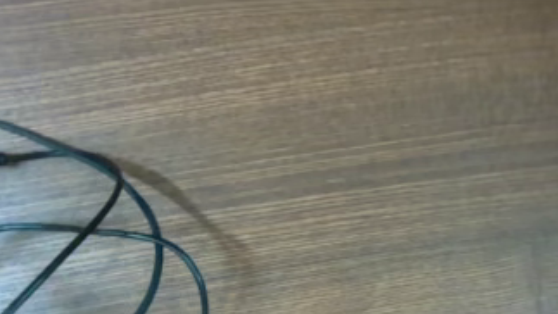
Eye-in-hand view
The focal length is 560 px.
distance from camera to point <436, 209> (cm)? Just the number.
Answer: 31.2
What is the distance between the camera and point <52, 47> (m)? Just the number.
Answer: 0.337
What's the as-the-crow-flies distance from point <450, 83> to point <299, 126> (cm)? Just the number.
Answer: 9.3
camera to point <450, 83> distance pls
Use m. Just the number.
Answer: 0.328
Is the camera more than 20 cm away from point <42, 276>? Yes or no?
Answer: Yes
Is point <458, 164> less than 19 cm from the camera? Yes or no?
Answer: No
